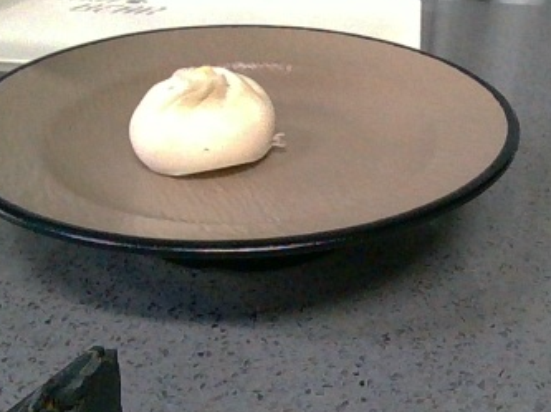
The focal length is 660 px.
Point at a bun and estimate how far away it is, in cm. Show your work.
Pixel: (201, 119)
Edges: (130, 133), (272, 105)
Apparent size = √((272 − 130)² + (133 − 105)²) = 145 px
Physical size ≈ 5.8 cm
Depth = focal length × physical size ÷ apparent size = 660 × 5.8 ÷ 145 = 26.4 cm
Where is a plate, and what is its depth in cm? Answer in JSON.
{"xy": [485, 146], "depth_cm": 24.5}
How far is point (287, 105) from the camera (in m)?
0.333
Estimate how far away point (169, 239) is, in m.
0.181
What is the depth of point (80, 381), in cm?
8.7
